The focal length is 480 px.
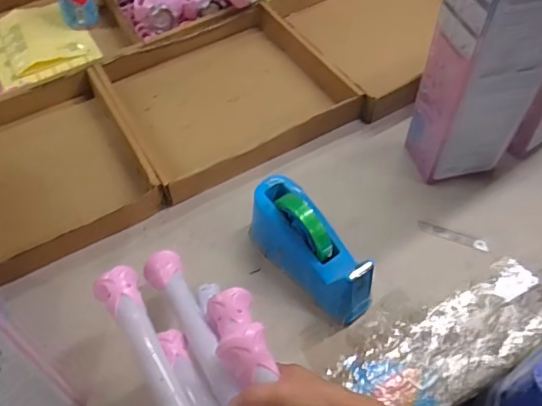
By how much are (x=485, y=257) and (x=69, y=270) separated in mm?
608

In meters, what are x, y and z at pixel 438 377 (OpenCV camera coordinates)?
(0.204, 0.215, 0.626)

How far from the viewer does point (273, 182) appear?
677mm

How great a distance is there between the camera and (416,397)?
61.2 centimetres

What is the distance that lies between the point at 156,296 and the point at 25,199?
1.010 feet

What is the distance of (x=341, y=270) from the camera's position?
0.624 metres

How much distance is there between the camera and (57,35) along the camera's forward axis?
1.023 metres

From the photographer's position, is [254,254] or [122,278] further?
[254,254]

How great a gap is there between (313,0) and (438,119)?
1.705ft

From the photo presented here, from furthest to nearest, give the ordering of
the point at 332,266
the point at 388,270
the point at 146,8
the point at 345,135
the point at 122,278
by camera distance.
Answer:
the point at 146,8
the point at 345,135
the point at 388,270
the point at 332,266
the point at 122,278

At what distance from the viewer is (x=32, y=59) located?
980 mm

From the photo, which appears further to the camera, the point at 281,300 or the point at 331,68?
the point at 331,68

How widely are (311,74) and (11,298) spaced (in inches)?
26.48

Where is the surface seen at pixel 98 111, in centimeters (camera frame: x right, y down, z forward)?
(-34.0, -18.1, 92.3)

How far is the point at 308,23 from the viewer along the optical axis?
1.037 meters

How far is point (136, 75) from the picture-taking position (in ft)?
3.086

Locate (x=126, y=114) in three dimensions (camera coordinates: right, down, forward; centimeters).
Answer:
(-26.1, -16.0, 85.1)

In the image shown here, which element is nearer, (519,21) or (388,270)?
(519,21)

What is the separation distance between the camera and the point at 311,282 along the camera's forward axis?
0.655 metres

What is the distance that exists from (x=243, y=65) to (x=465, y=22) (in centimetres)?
47.4

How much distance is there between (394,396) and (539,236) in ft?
1.108

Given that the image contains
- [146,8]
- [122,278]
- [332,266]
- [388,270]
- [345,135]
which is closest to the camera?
[122,278]

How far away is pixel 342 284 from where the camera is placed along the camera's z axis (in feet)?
1.981
